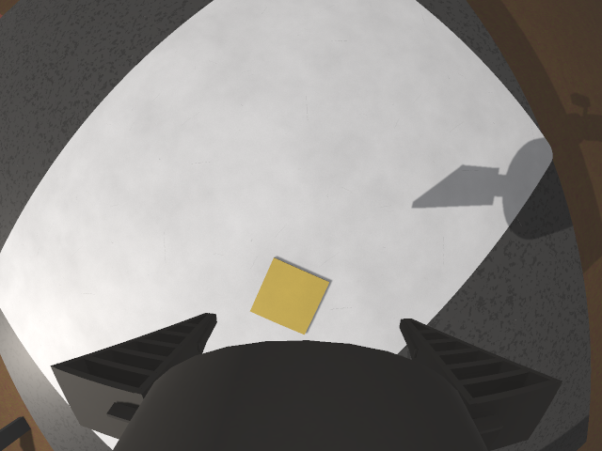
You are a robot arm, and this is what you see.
[INFO] the tile located at (x=289, y=296) distance from viewpoint (cm): 24.3
[INFO] the tile located at (x=289, y=296) distance from the point at (x=12, y=228) (cm): 32.3
[INFO] the point at (x=20, y=429) ↔ the point at (x=418, y=121) distance (cm): 233.4
[INFO] camera-nearest of the point at (x=20, y=429) and the point at (x=304, y=276): point at (x=304, y=276)
[INFO] camera proximity the point at (x=497, y=28) vs the point at (x=12, y=228): point at (x=12, y=228)
